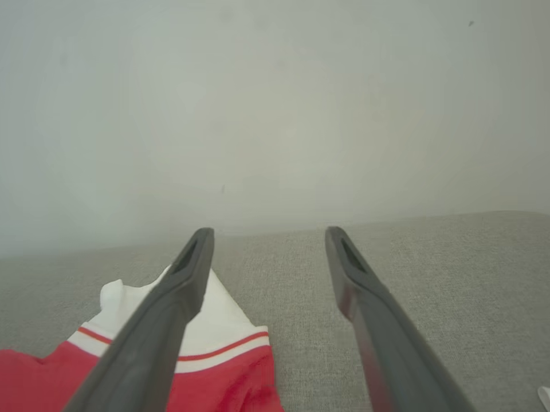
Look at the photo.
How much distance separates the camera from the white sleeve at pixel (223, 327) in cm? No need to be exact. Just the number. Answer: 19
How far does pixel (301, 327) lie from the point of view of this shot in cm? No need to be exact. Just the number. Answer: 20
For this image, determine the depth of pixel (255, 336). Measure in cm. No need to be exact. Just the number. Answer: 18
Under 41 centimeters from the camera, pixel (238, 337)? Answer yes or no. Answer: yes
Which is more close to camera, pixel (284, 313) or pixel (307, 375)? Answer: pixel (307, 375)
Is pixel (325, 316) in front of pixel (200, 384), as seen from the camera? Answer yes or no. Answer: no
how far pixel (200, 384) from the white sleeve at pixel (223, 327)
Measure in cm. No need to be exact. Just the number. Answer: 4
